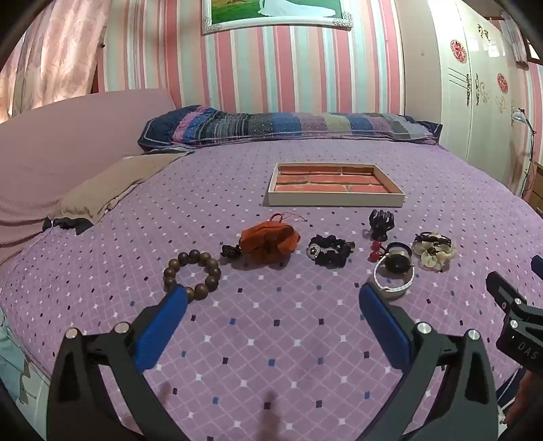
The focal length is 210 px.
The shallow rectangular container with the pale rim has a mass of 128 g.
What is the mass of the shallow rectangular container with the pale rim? The stated mass of the container is 128 g.
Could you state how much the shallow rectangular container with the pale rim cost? I cannot tell its price from the photograph.
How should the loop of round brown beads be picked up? It should be gripped gently by one side of the loop and lifted slowly, so that the beads are not strained.
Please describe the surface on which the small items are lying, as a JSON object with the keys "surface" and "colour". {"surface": "bedspread", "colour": "pale purple"}
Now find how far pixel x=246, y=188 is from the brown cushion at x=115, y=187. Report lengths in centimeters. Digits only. 54.6
